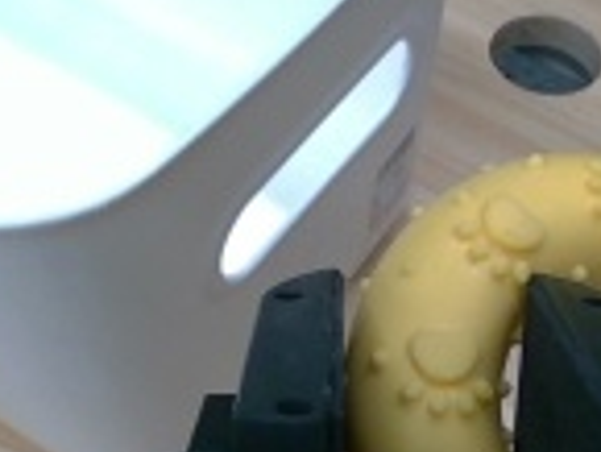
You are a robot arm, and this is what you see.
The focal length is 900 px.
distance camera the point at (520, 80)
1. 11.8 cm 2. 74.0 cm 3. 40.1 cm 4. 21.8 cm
3
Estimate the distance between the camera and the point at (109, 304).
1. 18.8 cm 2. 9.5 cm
1
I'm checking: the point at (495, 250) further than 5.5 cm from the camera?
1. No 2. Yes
2
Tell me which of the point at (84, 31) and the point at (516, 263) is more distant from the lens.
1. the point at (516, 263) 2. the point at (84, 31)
2
